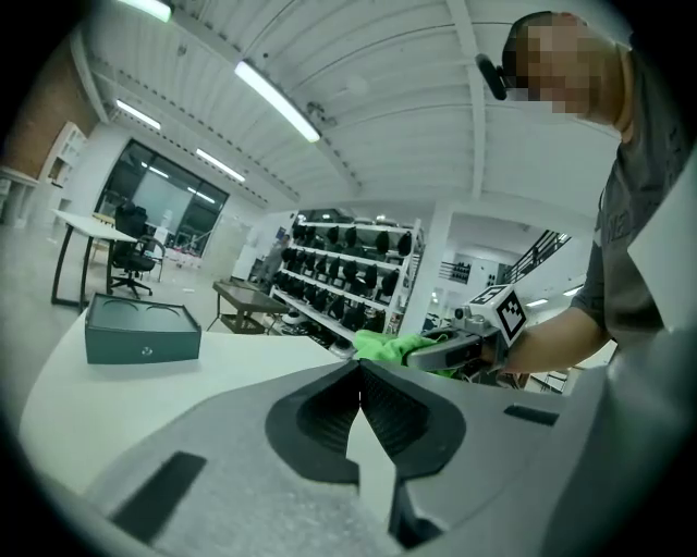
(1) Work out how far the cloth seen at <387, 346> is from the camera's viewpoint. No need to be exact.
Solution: ~0.2 meters
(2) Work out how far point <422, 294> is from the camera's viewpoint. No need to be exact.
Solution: ~1.9 meters
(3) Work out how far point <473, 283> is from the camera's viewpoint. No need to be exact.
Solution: ~6.0 meters
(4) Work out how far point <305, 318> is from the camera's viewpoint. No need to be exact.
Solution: ~2.3 meters
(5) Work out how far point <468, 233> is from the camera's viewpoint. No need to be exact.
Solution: ~5.5 meters
